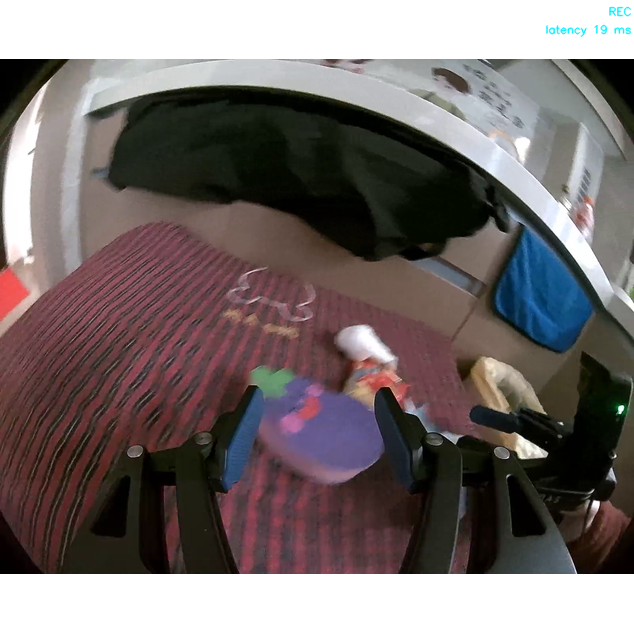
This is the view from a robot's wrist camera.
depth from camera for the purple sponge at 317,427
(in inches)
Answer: 6.0 inches.
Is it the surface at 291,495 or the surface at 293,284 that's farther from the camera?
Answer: The surface at 293,284.
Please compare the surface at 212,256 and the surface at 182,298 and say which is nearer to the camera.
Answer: The surface at 182,298.
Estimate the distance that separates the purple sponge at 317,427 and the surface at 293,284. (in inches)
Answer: 9.8 inches.
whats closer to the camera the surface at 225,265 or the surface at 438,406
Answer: The surface at 438,406.
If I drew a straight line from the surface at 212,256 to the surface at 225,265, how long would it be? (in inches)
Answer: 1.4 inches.
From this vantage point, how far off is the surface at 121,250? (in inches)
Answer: 10.3 inches.
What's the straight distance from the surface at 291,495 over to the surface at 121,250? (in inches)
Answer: 14.9 inches.
